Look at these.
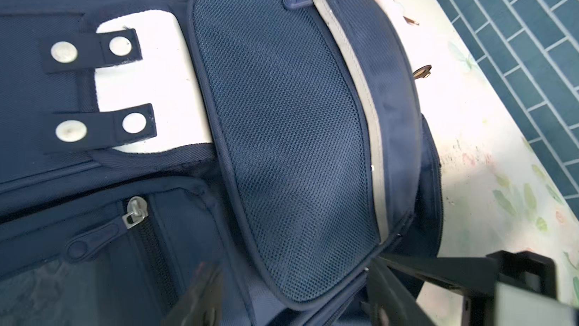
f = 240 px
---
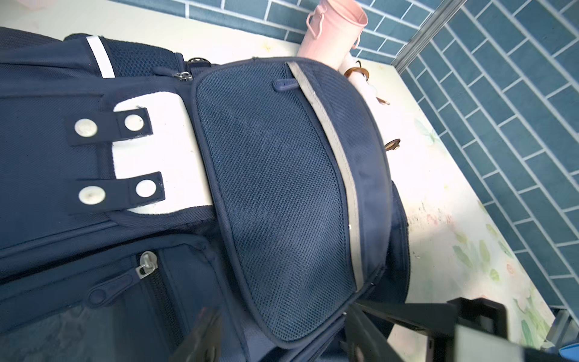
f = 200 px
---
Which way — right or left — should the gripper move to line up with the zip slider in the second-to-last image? Left.
